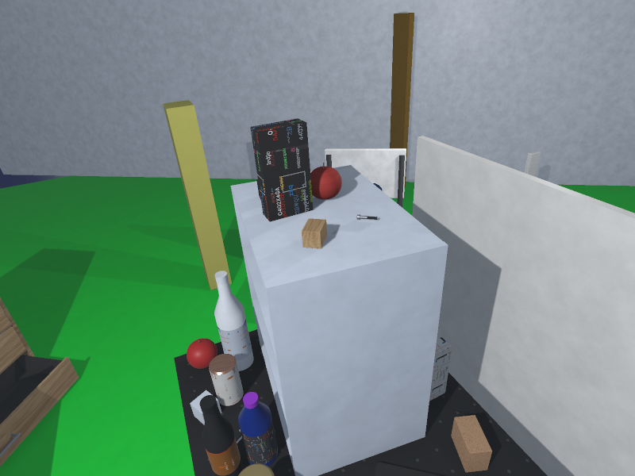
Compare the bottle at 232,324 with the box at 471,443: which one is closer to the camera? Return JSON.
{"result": "box"}
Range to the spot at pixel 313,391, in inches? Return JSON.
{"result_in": 27.8}
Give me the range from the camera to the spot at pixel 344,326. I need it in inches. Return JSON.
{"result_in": 25.8}
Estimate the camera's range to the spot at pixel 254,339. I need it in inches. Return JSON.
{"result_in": 47.2}
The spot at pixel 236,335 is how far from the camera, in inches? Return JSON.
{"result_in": 40.7}
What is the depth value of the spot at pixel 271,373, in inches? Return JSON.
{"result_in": 42.0}
